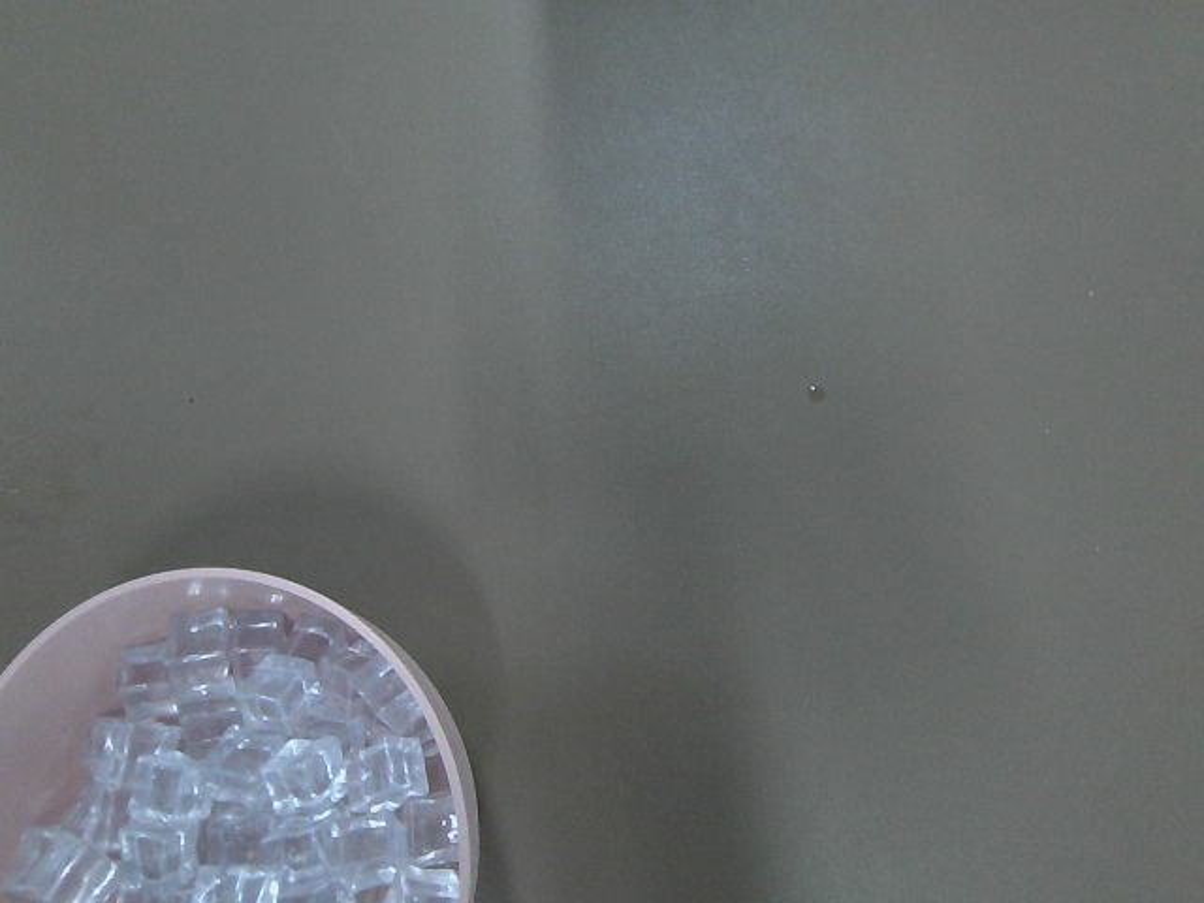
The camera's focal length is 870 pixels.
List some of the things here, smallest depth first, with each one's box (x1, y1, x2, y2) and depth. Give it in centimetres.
- clear plastic cube: [401, 796, 459, 867], 32.1 cm
- clear plastic cube: [325, 813, 404, 894], 32.1 cm
- clear plastic cube: [261, 822, 331, 897], 32.2 cm
- clear plastic cube: [348, 736, 429, 813], 32.7 cm
- clear plastic cube: [199, 807, 275, 865], 32.8 cm
- clear plastic cube: [261, 737, 346, 816], 32.9 cm
- clear plastic cube: [120, 822, 198, 886], 33.0 cm
- clear plastic cube: [203, 724, 288, 801], 33.4 cm
- clear plastic cube: [130, 751, 211, 824], 33.4 cm
- pink round bowl: [0, 568, 478, 903], 33.8 cm
- clear plastic cube: [62, 783, 132, 854], 33.9 cm
- clear plastic cube: [239, 655, 318, 730], 34.0 cm
- clear plastic cube: [179, 679, 243, 758], 34.2 cm
- clear plastic cube: [83, 719, 181, 786], 34.5 cm
- clear plastic cube: [167, 608, 231, 692], 34.9 cm
- clear plastic cube: [288, 615, 346, 662], 35.0 cm
- clear plastic cube: [117, 642, 175, 721], 35.0 cm
- clear plastic cube: [230, 610, 288, 679], 35.1 cm

